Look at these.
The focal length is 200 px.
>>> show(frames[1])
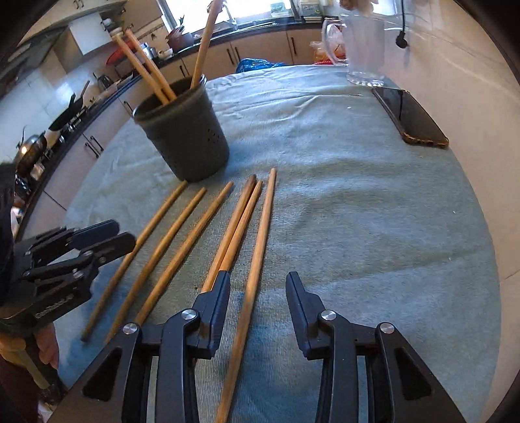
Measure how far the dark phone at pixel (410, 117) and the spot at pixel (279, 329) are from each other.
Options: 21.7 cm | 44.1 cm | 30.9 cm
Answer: 30.9 cm
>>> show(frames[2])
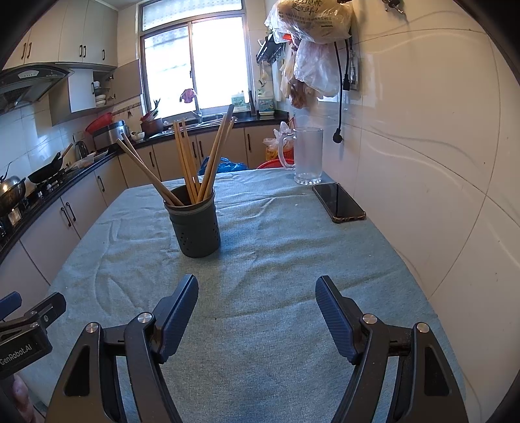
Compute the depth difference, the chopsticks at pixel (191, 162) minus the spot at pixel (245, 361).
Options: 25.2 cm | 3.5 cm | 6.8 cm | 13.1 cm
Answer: 13.1 cm
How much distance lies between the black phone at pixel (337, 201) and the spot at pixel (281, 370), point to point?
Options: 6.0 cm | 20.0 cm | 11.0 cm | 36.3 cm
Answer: 36.3 cm
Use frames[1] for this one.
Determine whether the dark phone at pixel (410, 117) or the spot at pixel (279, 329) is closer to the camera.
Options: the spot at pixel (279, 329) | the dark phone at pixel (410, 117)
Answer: the spot at pixel (279, 329)
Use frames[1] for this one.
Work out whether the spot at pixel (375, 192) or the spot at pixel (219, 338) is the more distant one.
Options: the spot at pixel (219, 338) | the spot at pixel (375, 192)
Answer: the spot at pixel (375, 192)
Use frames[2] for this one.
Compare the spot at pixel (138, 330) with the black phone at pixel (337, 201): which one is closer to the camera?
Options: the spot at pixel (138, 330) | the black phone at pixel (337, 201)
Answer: the spot at pixel (138, 330)
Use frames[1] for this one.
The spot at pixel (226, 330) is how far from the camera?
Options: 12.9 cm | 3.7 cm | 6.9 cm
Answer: 12.9 cm
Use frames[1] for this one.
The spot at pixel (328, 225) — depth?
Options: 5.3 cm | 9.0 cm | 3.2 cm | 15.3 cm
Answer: 15.3 cm
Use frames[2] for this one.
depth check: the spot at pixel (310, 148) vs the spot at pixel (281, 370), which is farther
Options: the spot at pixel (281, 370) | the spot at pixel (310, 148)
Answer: the spot at pixel (310, 148)
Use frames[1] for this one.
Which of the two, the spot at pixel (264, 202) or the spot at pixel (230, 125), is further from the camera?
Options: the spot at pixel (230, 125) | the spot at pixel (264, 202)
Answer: the spot at pixel (230, 125)
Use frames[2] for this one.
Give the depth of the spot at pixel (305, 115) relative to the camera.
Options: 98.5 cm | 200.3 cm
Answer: 98.5 cm
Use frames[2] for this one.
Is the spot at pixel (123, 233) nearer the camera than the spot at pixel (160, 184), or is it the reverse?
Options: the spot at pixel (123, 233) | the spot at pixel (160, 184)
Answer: the spot at pixel (160, 184)
